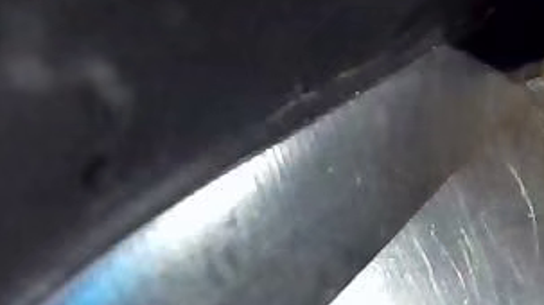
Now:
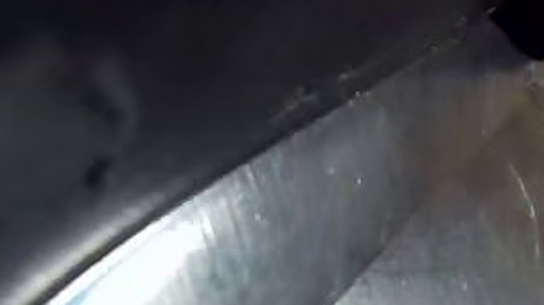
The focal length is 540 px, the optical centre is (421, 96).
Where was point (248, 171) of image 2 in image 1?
moved
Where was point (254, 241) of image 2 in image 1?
moved
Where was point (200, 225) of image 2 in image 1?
moved
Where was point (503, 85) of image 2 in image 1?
moved
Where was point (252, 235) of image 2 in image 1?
moved
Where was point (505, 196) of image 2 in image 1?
moved
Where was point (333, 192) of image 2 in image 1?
moved
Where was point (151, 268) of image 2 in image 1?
moved
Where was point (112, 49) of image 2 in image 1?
on the gripper
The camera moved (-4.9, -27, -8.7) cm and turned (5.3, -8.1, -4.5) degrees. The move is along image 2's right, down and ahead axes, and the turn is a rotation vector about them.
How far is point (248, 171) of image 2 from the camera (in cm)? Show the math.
In image 1: it moved, so can't triangulate
Depth ≈ 6.8 cm
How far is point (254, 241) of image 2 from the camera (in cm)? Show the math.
In image 1: it moved, so can't triangulate
Depth ≈ 6.7 cm
